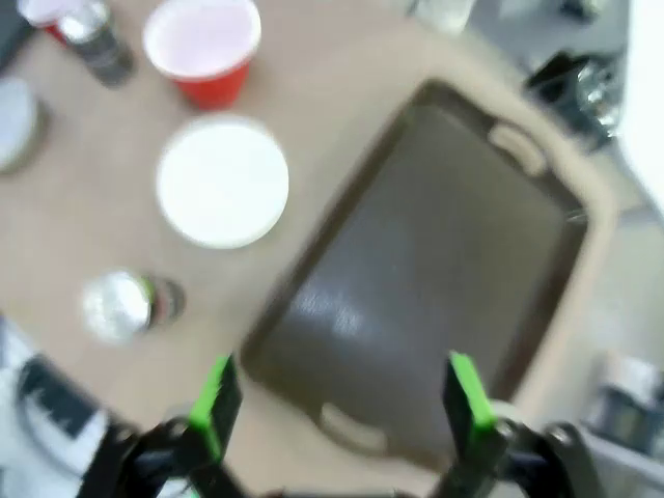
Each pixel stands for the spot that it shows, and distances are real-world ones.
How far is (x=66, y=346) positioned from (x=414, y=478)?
415 millimetres

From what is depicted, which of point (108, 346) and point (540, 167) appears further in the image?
point (540, 167)

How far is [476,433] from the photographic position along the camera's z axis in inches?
3.57

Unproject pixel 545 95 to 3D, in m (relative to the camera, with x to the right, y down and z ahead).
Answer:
(0.860, -0.669, 1.296)

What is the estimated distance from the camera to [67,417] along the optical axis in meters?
0.427

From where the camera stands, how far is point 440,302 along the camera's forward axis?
38.9 centimetres

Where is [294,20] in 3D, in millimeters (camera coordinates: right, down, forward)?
(-52, -284, 387)

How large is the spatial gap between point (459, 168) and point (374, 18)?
22.0 centimetres

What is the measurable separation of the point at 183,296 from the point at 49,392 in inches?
13.29

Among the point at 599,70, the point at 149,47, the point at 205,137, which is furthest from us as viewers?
the point at 599,70

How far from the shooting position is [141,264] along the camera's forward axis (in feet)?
1.122

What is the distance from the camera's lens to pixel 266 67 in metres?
0.377

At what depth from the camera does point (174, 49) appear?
0.259 meters

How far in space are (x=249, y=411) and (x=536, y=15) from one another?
7.539 ft

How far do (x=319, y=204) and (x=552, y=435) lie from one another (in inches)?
12.60

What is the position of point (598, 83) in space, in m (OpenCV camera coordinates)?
(1.010, -0.674, 1.100)

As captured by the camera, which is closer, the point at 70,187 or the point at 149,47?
the point at 149,47

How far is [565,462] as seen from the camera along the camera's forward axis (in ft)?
0.236

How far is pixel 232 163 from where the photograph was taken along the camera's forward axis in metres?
0.324

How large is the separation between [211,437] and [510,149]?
0.449 metres

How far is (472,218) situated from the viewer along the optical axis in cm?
40.2

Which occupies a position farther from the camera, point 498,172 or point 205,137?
point 498,172

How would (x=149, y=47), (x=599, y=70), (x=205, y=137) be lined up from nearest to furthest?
1. (x=149, y=47)
2. (x=205, y=137)
3. (x=599, y=70)
